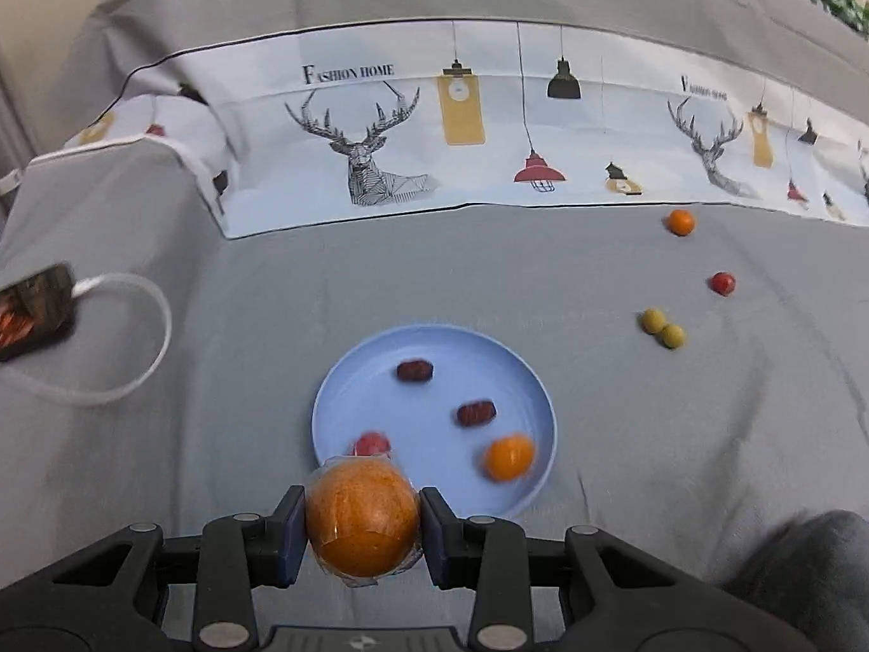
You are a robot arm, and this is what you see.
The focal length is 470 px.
**Now determine: the small red fruit or the mandarin, which is farther from the camera? Use a full sentence.**
Comparing the small red fruit with the mandarin, the object at greater depth is the mandarin.

**Which is farther away in this picture, the printed cloth or the blue plate? Use a full sentence.**
Seen from the camera, of the printed cloth and the blue plate the further one is the printed cloth.

**What would you say the width of the small orange is in millimetres? Use a full sentence.**
The physical width of the small orange comes out to 46 millimeters.

**Which is nearer to the camera, would you say: the grey bed cover or the small orange? Use a full sentence.**
Of the grey bed cover and the small orange, the shallower in depth is the small orange.

**how far apart the mandarin located at (x=679, y=222) and the small red fruit located at (x=372, y=442)
Answer in millimetres. Use a full sentence.**
The mandarin and the small red fruit are 525 millimeters apart.

